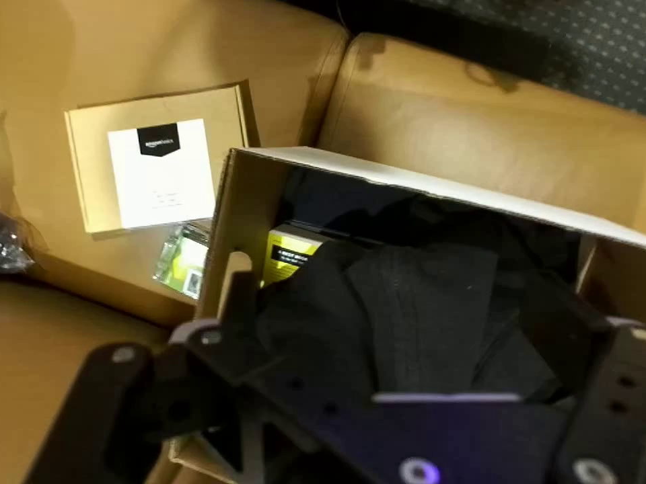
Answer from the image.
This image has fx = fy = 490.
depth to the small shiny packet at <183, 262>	66 cm
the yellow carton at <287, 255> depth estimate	61 cm
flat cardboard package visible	yep
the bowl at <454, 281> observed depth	no bowl in view
